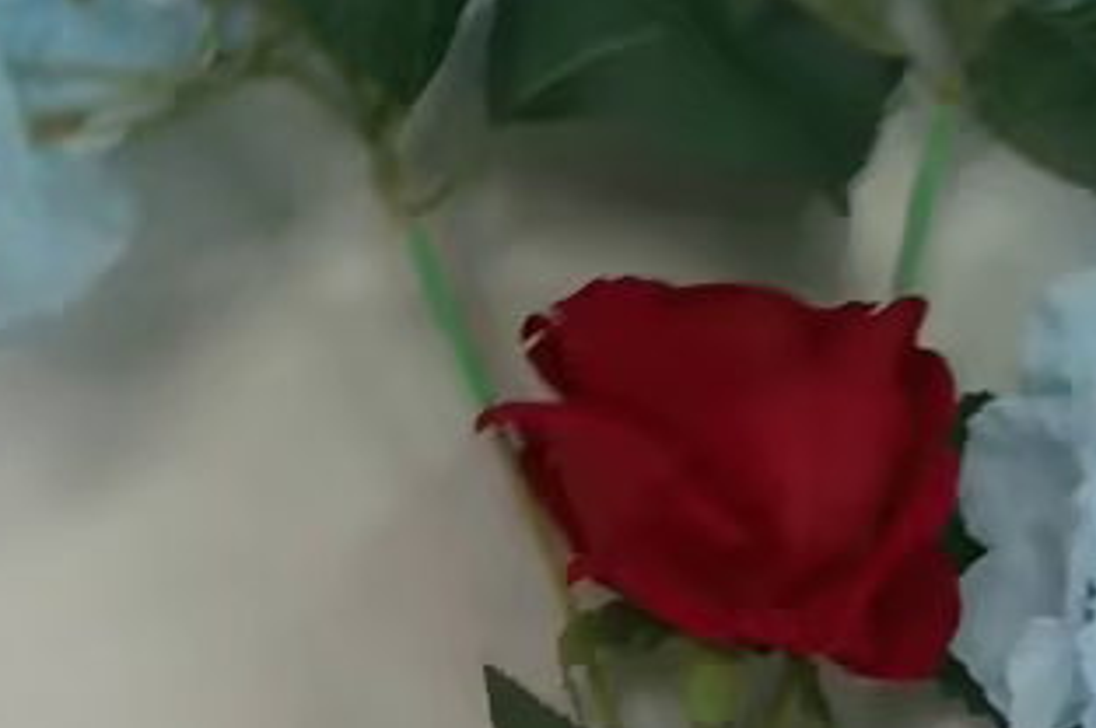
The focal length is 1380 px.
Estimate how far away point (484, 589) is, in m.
0.267
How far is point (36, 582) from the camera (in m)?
0.240
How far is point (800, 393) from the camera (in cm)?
22.0
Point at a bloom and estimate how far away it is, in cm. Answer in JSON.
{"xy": [698, 460], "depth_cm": 21.4}
